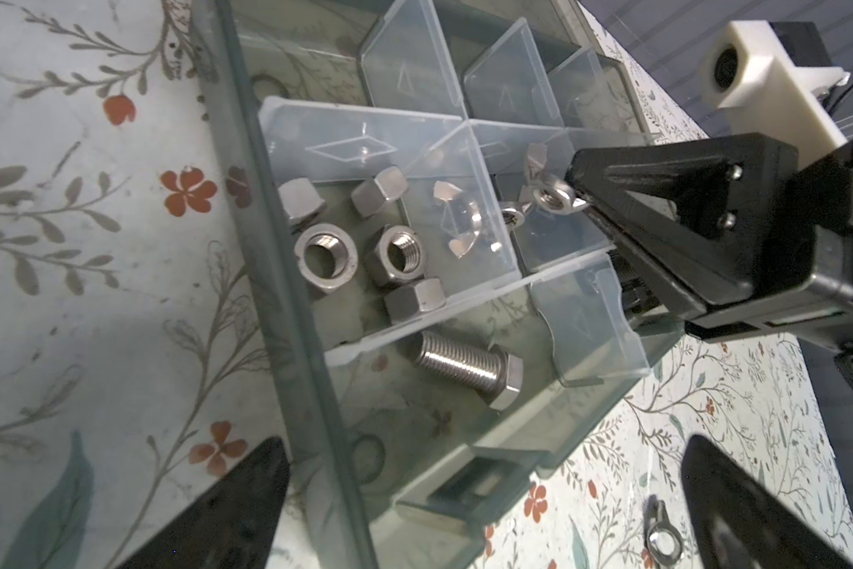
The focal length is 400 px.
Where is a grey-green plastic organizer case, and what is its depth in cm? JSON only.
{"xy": [407, 486], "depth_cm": 15.5}
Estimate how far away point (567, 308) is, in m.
0.22
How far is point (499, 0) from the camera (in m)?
0.32
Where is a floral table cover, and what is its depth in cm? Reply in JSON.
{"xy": [96, 392], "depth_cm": 10.7}
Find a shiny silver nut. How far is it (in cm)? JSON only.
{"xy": [387, 186], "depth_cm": 16.0}
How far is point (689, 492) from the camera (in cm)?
9.1
